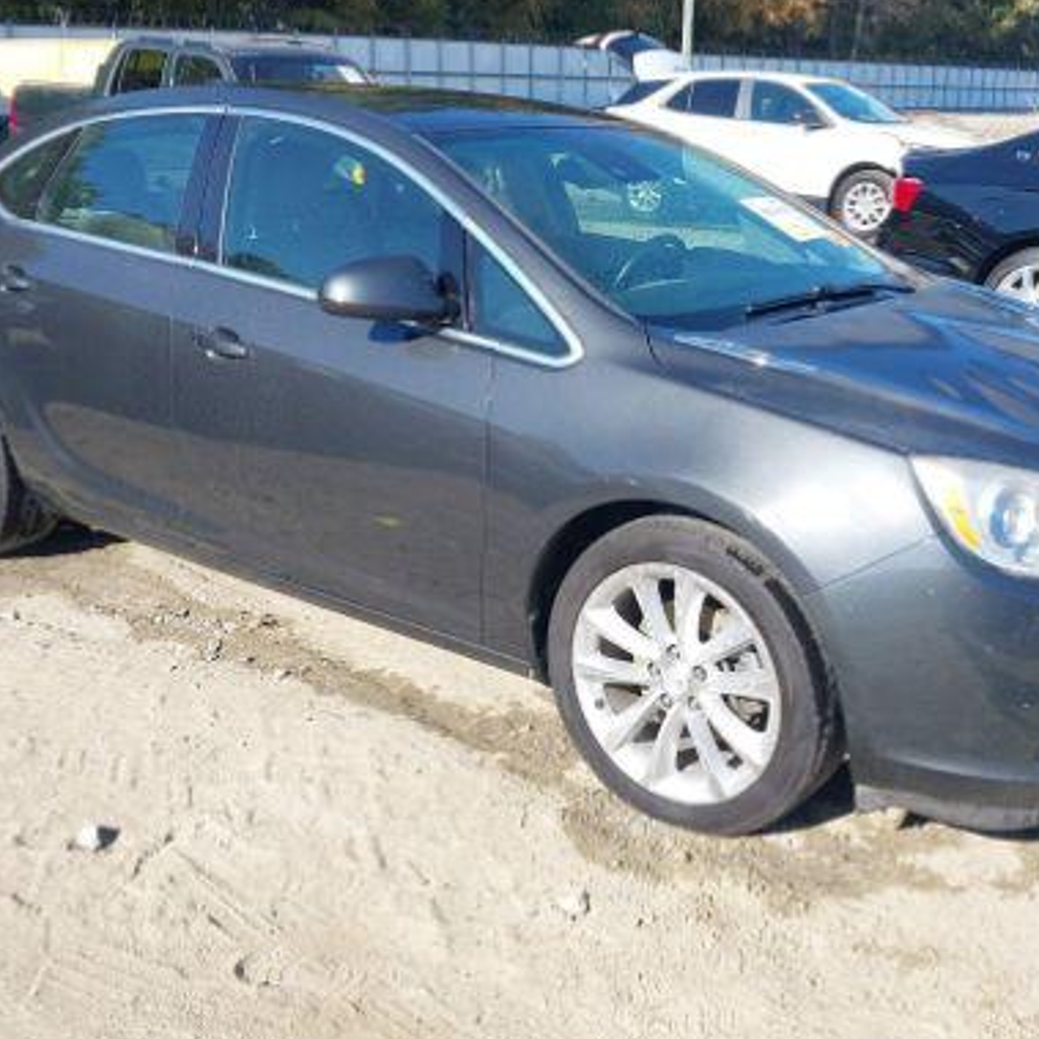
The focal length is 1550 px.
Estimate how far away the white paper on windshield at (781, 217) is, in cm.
472.3
